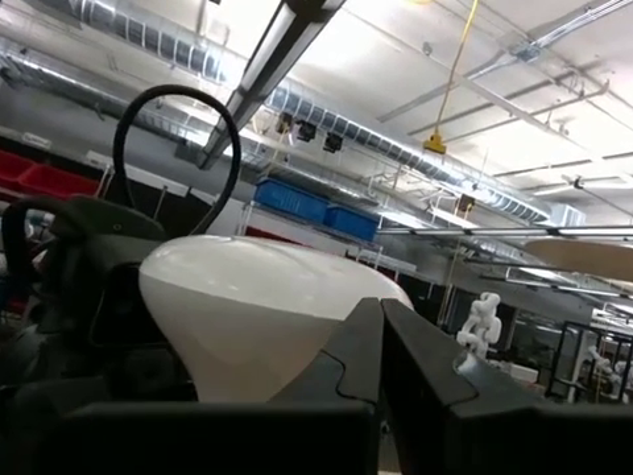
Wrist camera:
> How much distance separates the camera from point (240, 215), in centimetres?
336.0 cm
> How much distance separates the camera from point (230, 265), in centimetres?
13.0 cm
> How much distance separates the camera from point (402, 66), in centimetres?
314.6 cm
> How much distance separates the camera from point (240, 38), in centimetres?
318.0 cm
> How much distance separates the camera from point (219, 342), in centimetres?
12.2 cm
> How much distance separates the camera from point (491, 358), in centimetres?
317.9 cm
